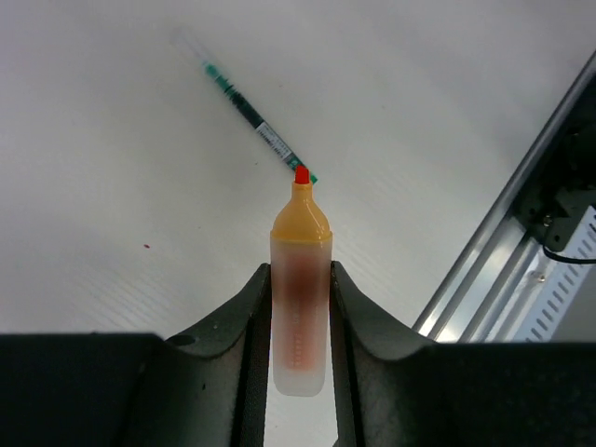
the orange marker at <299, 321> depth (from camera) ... 143 mm
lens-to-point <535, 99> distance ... 355 mm
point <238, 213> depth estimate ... 266 mm
